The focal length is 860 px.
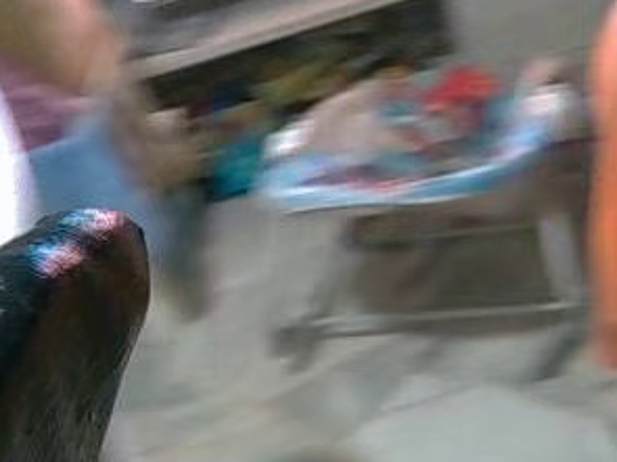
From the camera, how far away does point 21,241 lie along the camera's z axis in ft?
0.279

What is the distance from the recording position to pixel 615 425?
1.057m

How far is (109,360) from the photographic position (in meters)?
0.095

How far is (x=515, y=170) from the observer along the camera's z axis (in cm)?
100.5
